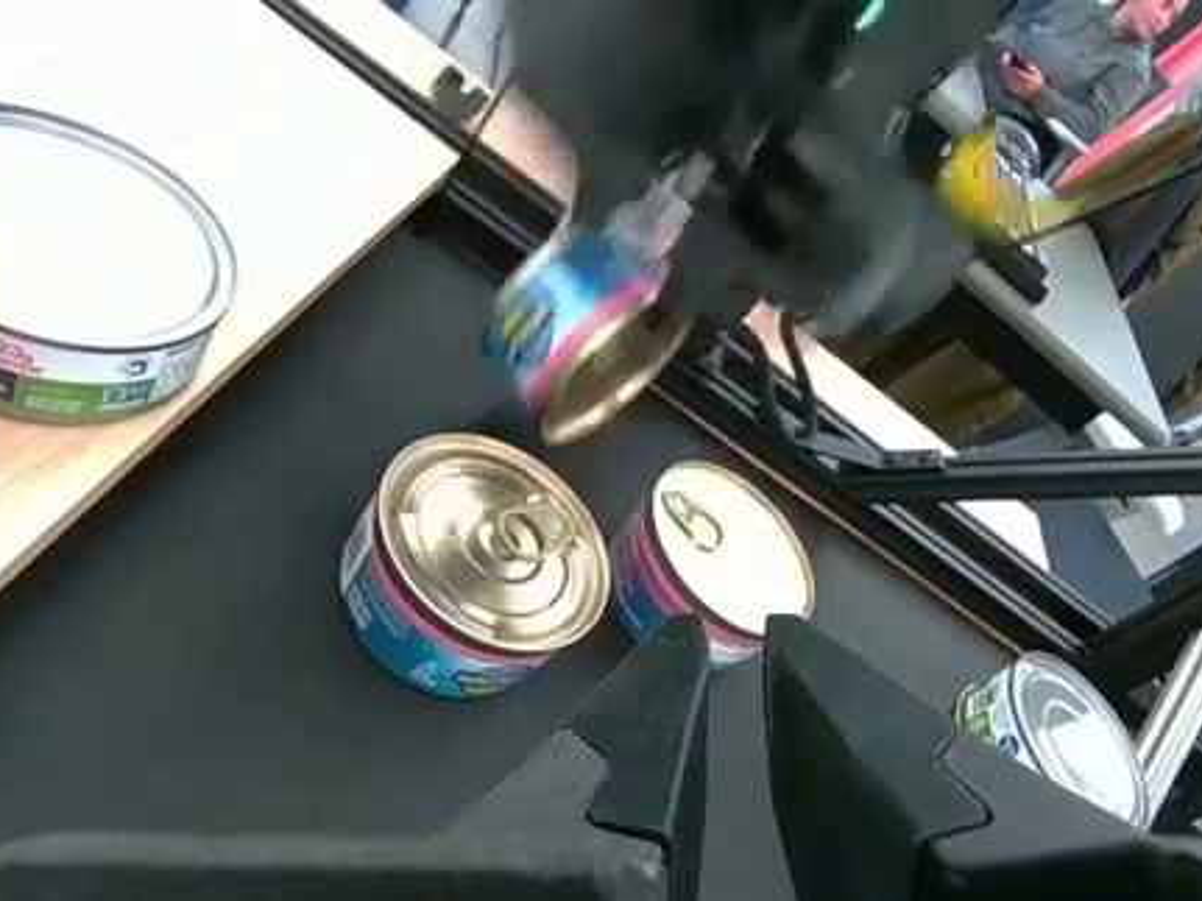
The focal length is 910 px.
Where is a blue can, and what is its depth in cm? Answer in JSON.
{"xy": [578, 338], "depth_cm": 34.5}
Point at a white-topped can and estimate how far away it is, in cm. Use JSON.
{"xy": [709, 553], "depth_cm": 37.3}
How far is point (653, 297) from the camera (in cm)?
33.8
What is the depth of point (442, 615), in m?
0.27
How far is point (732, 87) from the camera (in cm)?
23.2
